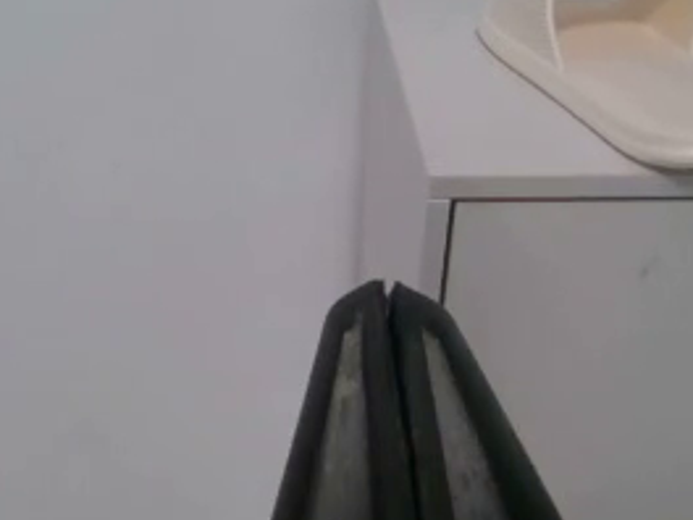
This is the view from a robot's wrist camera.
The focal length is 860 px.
I'd like the distance from the camera to the surface at (536, 298).
A: 39.6 centimetres B: 19.7 centimetres
Answer:
A
Which sits further from the lens, the surface at (510, 177) or the surface at (85, 305)?
A: the surface at (510, 177) B: the surface at (85, 305)
Answer:
B
what depth is the surface at (122, 216) at
A: 144.0 centimetres B: 70.7 centimetres C: 34.7 centimetres
Answer:
B
